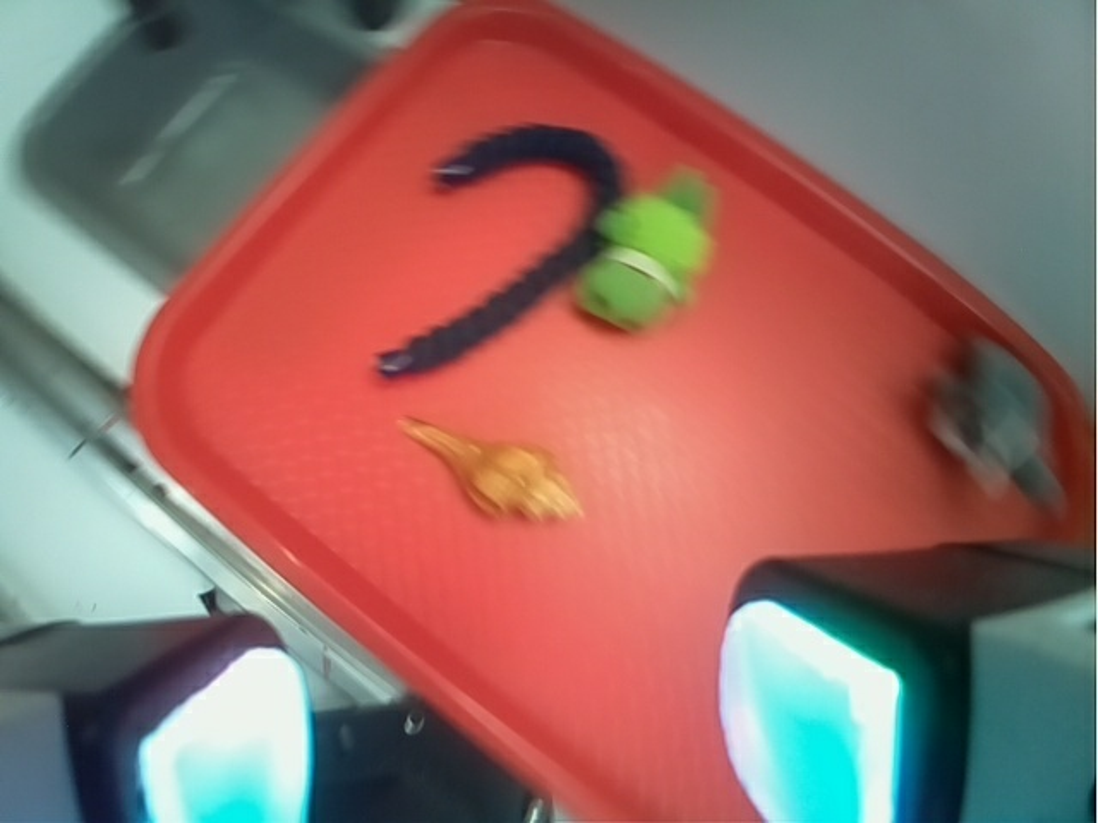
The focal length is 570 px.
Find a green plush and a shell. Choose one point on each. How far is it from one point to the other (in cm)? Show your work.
Green plush: at (649, 263), depth ≈ 23.7 cm
Shell: at (498, 477), depth ≈ 22.8 cm
Difference across the image ≈ 10.9 cm
Depth difference = 23.7 - 22.8 = 0.9 cm
Straight-line distance = √(difference across the image² + depth difference²) = √(10.9² + 0.9²) = 10.9 cm
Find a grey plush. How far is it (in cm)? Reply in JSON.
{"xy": [992, 412], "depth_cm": 22.4}
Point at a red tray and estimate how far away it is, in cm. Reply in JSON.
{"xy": [241, 275], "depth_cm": 26.4}
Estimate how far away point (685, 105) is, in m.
0.28
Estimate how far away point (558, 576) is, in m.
0.24
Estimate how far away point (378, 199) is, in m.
0.28
